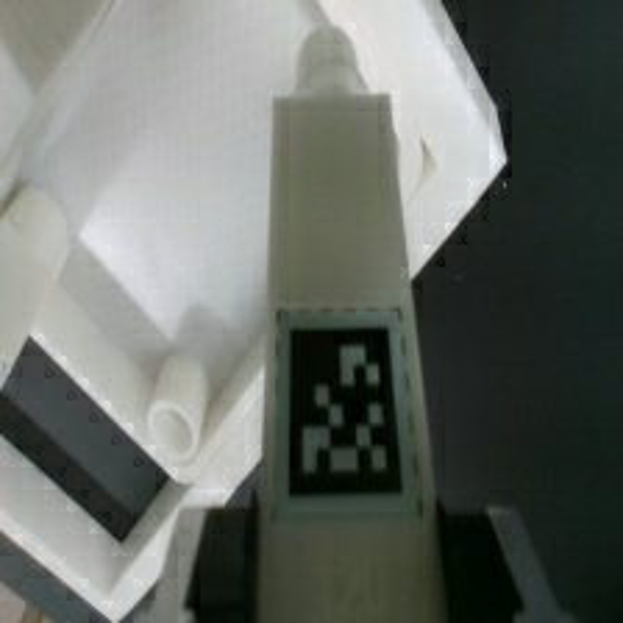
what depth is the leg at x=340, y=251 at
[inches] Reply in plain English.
The leg at x=340, y=251 lies at roughly 3.8 in from the camera.
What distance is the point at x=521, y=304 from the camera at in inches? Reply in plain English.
Relative to the camera, the point at x=521, y=304 sits at a depth of 9.8 in.
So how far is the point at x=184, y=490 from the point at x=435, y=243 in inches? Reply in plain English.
The point at x=435, y=243 lies at a distance from the point at x=184, y=490 of about 8.2 in.
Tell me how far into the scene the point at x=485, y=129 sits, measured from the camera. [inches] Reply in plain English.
The distance between the lens and the point at x=485, y=129 is 7.2 in.
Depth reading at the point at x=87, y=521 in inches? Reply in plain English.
Judging by eye, the point at x=87, y=521 is 15.6 in from the camera.
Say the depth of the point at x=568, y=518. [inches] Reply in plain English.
From where the picture was taken, the point at x=568, y=518 is about 12.3 in away.
